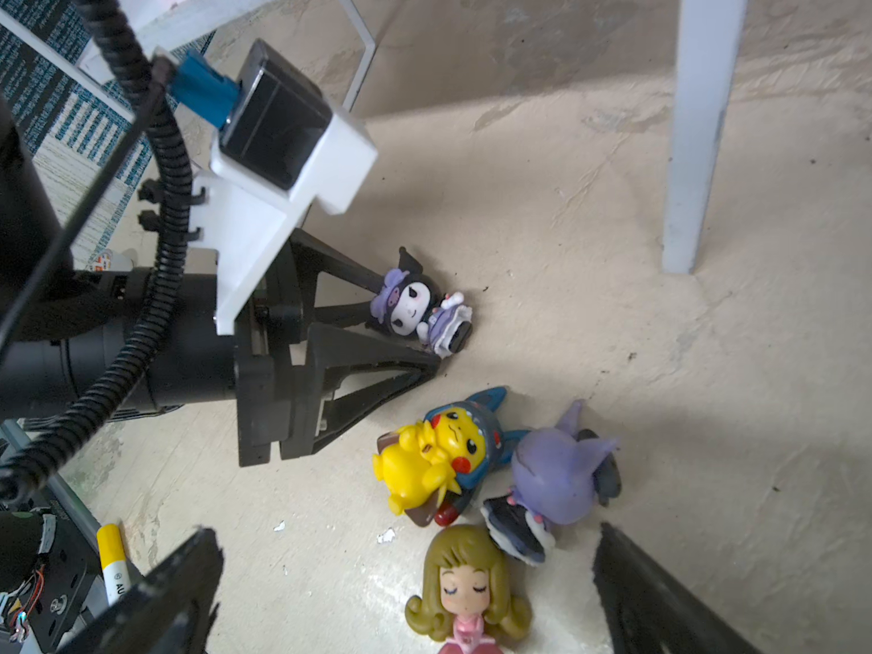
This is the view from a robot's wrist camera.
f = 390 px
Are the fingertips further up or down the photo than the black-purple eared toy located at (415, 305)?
down
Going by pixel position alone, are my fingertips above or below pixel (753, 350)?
below
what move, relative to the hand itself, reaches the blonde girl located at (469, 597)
2.5 cm to the right, 6.5 cm down, 2.9 cm forward
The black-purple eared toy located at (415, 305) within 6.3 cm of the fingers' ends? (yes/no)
no
